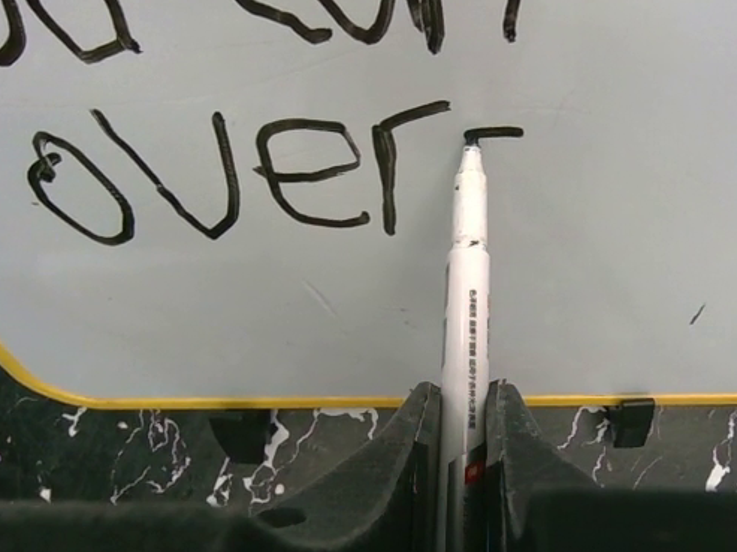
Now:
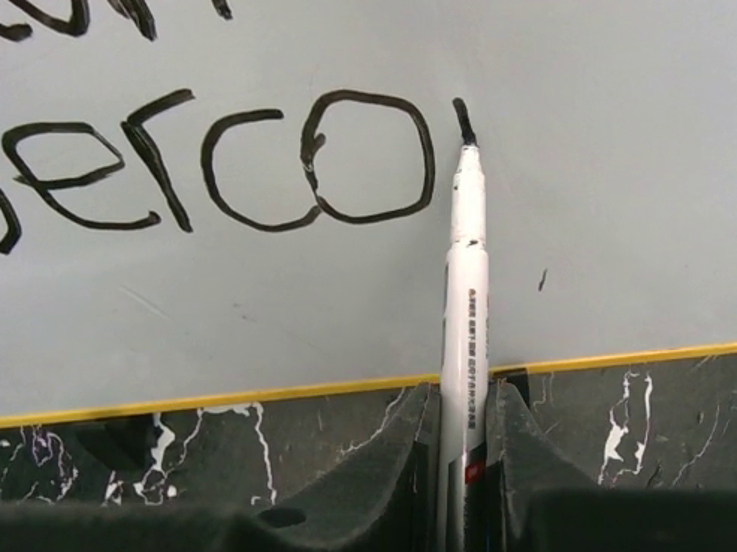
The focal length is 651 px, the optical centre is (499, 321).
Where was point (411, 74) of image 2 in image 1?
[654, 109]
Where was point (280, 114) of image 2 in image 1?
[521, 133]
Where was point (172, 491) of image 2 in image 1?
[280, 489]
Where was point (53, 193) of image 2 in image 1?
[282, 186]
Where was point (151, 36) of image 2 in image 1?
[435, 50]
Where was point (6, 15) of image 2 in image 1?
[315, 20]
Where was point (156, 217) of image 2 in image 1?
[366, 218]
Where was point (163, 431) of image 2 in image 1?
[278, 428]
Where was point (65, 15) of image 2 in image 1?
[366, 24]
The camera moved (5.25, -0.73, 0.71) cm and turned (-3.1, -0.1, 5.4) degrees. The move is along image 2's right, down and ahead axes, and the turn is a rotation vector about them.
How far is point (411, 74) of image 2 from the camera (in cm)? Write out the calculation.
In image 1: (654, 109)
Lens distortion: small
With the camera's turn undone = (654, 109) rotated by (3.1, 0.1, -5.4) degrees = (636, 55)
Disparity in x = 636 - 411 = 225 px
Pixels from centre = 636 - 499 = 137 px
Depth = (focal length · move right - pixels from centre · move ahead) / disparity = (651 · 5.25 - 137 · 0.71) / 225 = (3417.75 - 97.27) / 225 = 3320.48 / 225 = 14.8 cm
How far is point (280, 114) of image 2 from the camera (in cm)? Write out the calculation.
In image 1: (521, 133)
Lens distortion: small
With the camera's turn undone = (521, 133) rotated by (3.1, 0.1, -5.4) degrees = (503, 93)
Disparity in x = 503 - 280 = 223 px
Pixels from centre = 503 - 499 = 4 px
Depth = (focal length · move right - pixels from centre · move ahead) / disparity = (651 · 5.25 - 4 · 0.71) / 223 = (3417.75 - 2.84) / 223 = 3414.91 / 223 = 15.3 cm
